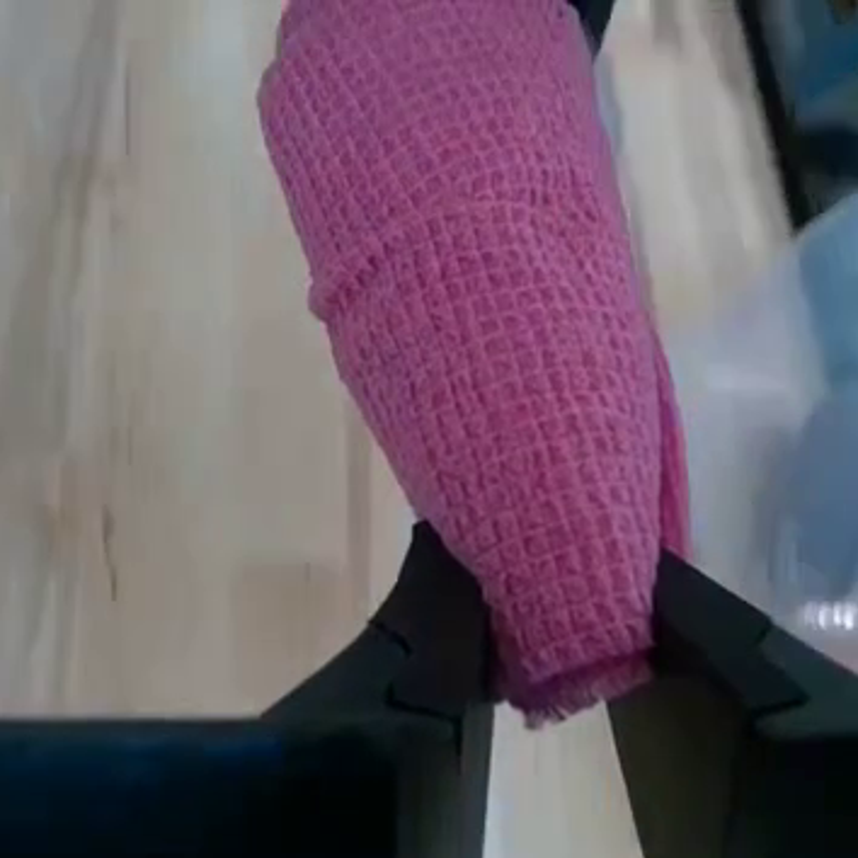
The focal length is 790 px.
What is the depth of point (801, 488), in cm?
38.6
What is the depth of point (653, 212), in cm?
44.1
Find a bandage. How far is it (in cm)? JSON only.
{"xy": [476, 316], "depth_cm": 9.3}
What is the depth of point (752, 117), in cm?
53.4
